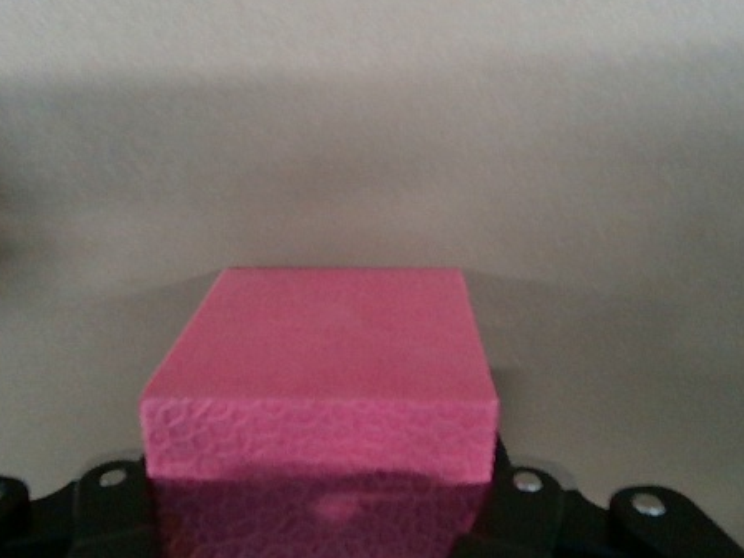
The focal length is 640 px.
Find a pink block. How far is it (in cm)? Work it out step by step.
Position in the image: (318, 413)
Edges: (143, 428), (496, 428)
Apparent span = 496 - 143 = 353 px
True span ≈ 5.9 cm
Distance from the camera = focal length × true span / apparent span = 640 × 5.9 / 353 = 10.7 cm
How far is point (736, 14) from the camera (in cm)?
14.1
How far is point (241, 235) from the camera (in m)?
0.16
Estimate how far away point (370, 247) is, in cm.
15.8
